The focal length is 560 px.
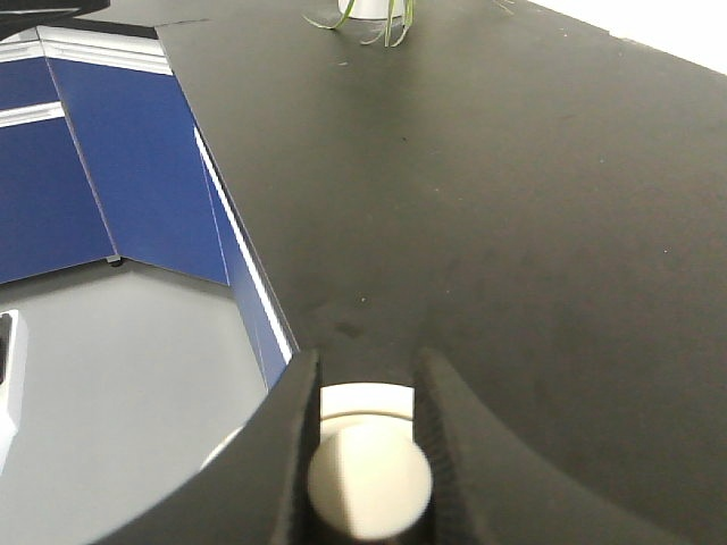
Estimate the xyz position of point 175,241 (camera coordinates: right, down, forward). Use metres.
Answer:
(-0.505, -0.032, 1.515)

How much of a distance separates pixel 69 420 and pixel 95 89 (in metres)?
0.742

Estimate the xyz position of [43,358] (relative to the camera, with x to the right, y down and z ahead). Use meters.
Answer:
(-0.785, 0.259, 1.391)

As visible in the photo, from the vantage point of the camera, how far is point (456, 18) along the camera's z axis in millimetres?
1207

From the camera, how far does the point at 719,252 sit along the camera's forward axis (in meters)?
0.522

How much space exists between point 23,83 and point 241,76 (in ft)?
2.384

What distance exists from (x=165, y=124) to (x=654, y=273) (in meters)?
1.096

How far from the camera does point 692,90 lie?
862mm

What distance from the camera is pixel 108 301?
1.569 meters

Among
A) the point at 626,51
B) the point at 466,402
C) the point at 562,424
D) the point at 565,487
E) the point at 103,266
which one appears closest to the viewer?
the point at 565,487

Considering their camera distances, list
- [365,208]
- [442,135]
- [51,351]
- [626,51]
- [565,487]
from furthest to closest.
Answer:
[51,351] > [626,51] > [442,135] > [365,208] > [565,487]

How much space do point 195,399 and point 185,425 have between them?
0.071m

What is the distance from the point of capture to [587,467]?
13.46 inches

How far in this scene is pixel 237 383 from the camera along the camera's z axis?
4.327 ft

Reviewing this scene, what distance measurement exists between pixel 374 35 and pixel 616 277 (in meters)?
0.758

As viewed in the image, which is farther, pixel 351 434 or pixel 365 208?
pixel 365 208

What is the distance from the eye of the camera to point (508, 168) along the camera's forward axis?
655 millimetres

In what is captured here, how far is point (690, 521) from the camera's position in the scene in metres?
0.315

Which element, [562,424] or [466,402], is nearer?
[466,402]

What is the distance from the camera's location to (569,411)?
14.77 inches

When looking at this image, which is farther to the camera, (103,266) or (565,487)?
(103,266)

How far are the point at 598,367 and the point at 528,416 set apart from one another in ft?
0.242

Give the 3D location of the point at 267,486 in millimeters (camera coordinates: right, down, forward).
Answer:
(-12, 30, 72)
